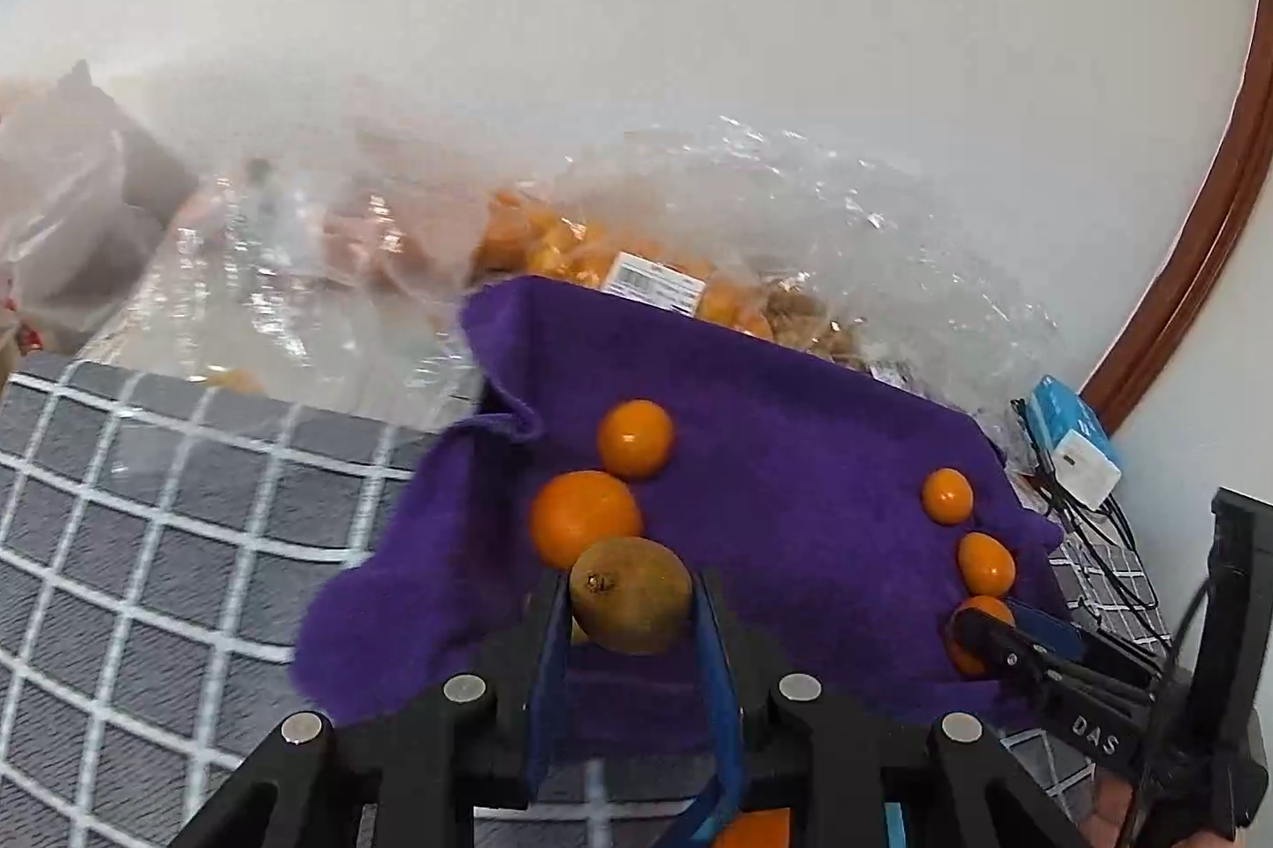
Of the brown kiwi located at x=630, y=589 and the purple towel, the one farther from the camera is the purple towel.
